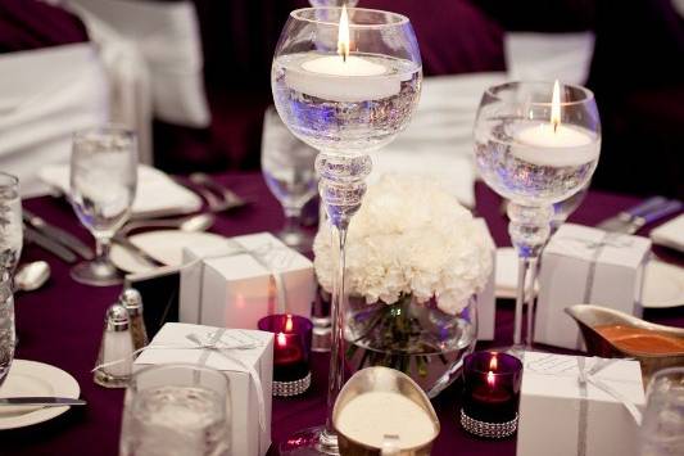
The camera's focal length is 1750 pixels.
Prompt: will need to grip the white hydrangea bouquet at (411, 278), how wide is it
Response: 0.5 ft

Prompt: Please estimate the real-world length of the white gift box at (244, 283), taking its longest visible dimension.
Response: 0.4 ft

Prompt: Am I right that the white gift box at (244, 283) is wider than 0.2 ft? Answer yes or no.
Response: yes

Prompt: How far is the white gift box at (244, 283) away from the white napkin at (146, 194)?
Response: 1.6 ft

